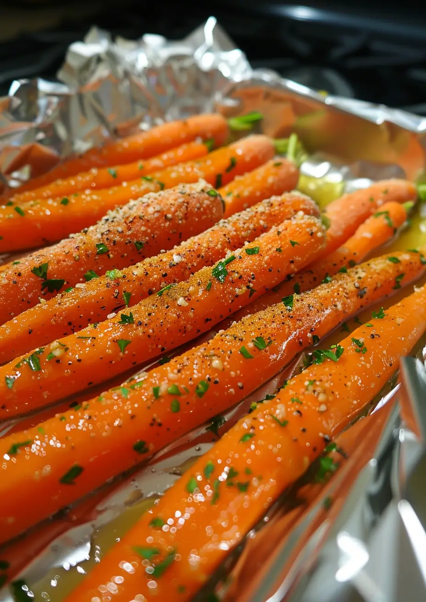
Q: How far into the scene is the orange carrot at x=138, y=146, counting from the camera?
A: About 36.3cm
